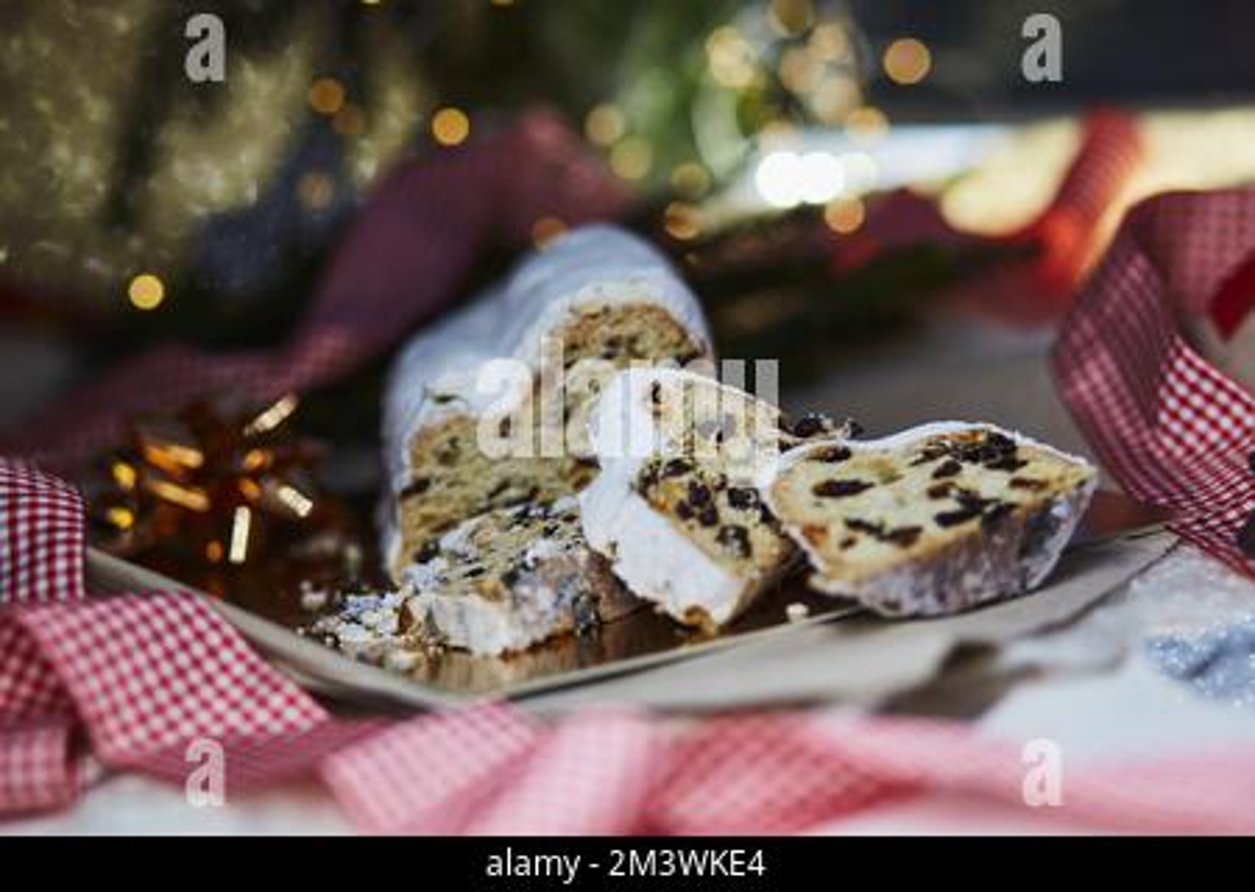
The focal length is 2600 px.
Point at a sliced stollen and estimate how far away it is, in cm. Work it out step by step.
Location: (525, 383)
Edges: (383, 517), (659, 255)
Apparent span = √((659 − 383)² + (517 − 255)²) = 381 px
True span ≈ 12.8 cm
Depth = focal length × true span / apparent span = 2600 × 12.8 / 381 = 87.3 cm
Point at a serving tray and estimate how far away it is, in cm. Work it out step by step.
Location: (573, 653)
Edges: (96, 586), (1158, 519)
Apparent span = √((1158 − 96)² + (586 − 519)²) = 1064 px
True span ≈ 31.0 cm
Depth = focal length × true span / apparent span = 2600 × 31.0 / 1064 = 75.8 cm
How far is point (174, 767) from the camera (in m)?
0.716
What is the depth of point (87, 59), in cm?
100.6
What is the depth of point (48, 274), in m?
1.030
